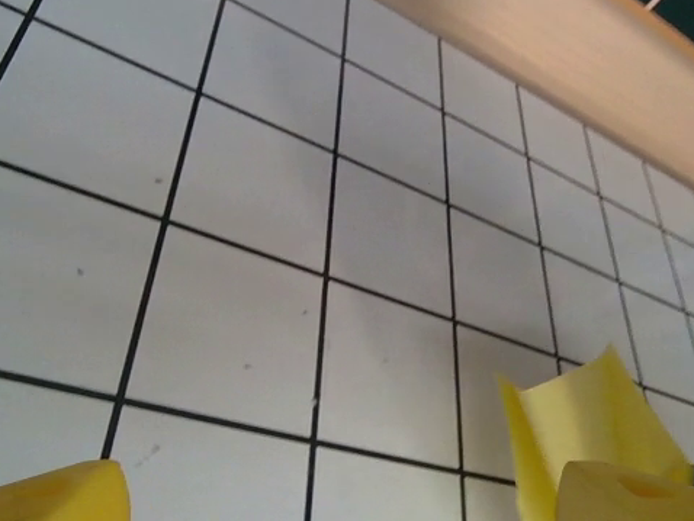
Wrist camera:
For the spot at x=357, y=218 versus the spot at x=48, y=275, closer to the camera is the spot at x=48, y=275.
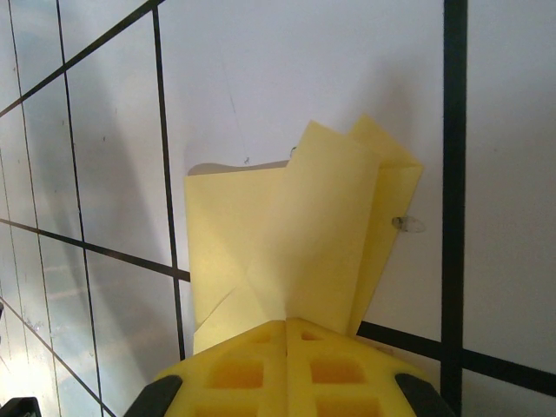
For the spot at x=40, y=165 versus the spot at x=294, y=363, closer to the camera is the spot at x=294, y=363.
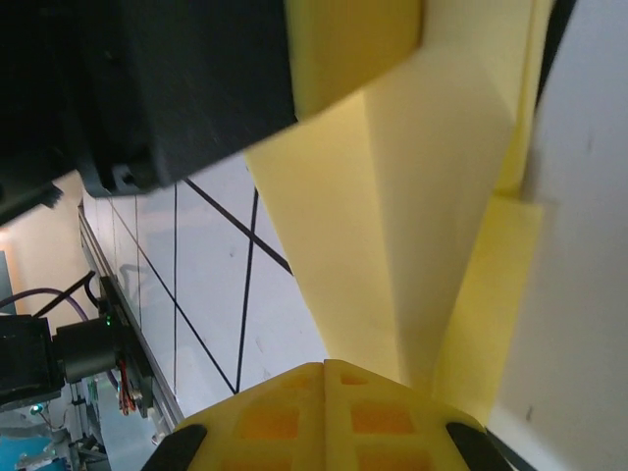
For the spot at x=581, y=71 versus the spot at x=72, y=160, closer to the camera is the spot at x=581, y=71.
